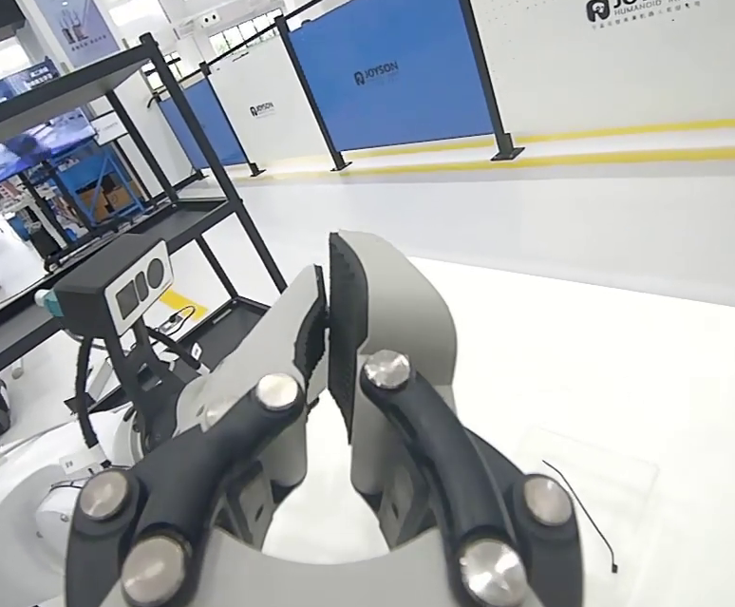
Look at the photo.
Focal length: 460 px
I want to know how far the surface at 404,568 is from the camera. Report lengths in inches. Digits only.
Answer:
2.7
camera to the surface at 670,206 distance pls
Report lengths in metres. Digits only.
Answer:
1.673
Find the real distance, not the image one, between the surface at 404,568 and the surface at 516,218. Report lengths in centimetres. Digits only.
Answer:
211.7
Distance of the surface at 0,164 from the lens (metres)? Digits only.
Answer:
2.977
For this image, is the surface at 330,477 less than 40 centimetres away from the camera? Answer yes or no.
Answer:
no
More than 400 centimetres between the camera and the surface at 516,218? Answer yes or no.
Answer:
no
